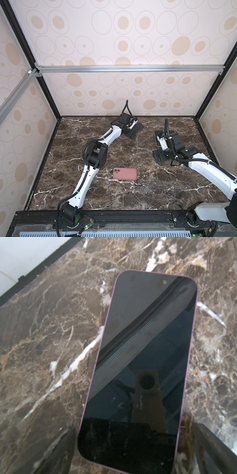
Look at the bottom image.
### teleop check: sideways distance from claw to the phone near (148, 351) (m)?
right: 0.012m

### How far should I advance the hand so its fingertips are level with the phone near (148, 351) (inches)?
1.6in

